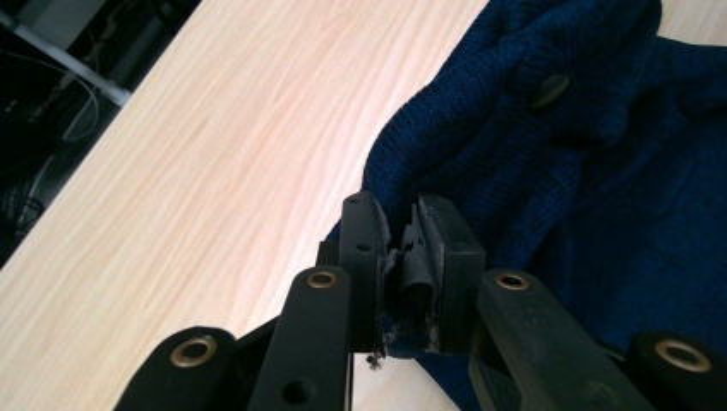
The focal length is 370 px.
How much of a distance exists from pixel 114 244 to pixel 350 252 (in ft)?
0.979

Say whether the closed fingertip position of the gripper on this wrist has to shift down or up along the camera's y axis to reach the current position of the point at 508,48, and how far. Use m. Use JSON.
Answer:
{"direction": "up", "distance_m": 0.051}

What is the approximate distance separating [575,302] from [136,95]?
16.03 inches

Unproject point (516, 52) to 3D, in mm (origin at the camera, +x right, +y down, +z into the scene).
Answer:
(42, -43, 102)

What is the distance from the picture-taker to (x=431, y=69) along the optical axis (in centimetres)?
25.7

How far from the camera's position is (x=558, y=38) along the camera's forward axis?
3.84 inches

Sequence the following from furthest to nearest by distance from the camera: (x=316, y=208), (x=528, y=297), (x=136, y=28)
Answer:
(x=136, y=28) → (x=316, y=208) → (x=528, y=297)

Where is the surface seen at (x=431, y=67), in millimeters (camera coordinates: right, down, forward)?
(47, -96, 257)

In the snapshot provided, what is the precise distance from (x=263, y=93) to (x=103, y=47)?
1698 millimetres

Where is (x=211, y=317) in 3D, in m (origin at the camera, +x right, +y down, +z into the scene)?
(-0.100, 0.074, 0.244)

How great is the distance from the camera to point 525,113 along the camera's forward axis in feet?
0.412

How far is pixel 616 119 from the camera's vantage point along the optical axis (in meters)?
0.135

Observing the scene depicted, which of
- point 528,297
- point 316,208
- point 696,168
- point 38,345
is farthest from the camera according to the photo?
point 38,345

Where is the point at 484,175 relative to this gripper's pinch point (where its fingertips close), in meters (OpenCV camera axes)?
(0.029, -0.017, 0.005)

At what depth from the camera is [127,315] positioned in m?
0.269

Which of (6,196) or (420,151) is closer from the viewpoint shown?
(420,151)

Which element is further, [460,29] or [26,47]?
[26,47]

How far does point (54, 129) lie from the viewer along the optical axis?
150.6 cm

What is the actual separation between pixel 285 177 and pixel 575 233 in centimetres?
18.3

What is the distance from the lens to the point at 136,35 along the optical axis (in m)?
1.573

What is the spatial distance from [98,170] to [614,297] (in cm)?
40.7

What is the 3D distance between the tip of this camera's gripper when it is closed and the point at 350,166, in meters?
0.141

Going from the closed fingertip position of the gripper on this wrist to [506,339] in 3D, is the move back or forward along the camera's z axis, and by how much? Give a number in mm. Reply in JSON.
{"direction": "back", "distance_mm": 53}

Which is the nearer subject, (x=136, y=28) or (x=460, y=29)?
(x=460, y=29)

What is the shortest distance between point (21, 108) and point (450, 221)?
203.5 cm

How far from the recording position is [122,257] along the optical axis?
11.48 inches

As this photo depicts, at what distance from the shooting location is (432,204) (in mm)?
98
